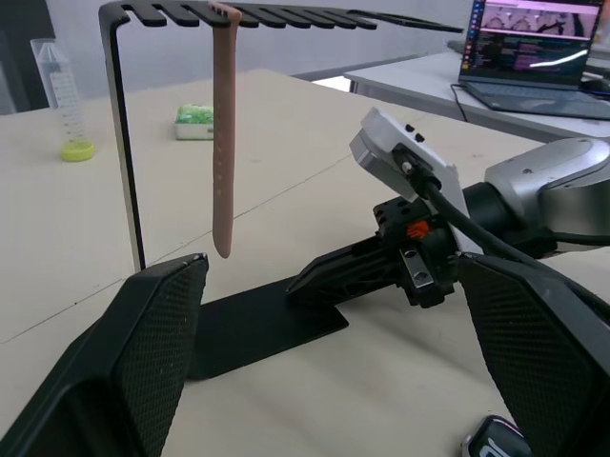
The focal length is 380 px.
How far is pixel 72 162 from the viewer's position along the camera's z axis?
45.1cm

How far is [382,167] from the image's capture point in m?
0.204

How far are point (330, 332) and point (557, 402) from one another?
0.193 meters

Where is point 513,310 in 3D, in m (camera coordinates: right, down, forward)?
(0.042, 0.017, 0.076)

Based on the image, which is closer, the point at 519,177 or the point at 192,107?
the point at 519,177

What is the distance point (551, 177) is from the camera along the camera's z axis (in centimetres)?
22.6

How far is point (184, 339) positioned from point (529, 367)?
2.80 inches

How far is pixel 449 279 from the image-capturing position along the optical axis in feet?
0.710

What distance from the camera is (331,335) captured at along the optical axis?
0.823 ft

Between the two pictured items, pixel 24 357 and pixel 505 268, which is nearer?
pixel 505 268

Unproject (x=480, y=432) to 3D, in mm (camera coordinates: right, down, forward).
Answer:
(95, 111, 202)

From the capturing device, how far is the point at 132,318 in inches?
2.50

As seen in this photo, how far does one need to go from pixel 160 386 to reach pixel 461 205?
0.587ft

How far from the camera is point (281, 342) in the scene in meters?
0.243

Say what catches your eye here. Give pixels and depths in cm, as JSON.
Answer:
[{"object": "laptop", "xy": [534, 43], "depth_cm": 97.1}]

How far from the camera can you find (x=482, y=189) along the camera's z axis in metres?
0.245

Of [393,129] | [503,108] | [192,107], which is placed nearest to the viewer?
[393,129]

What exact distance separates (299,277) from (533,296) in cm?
20.5
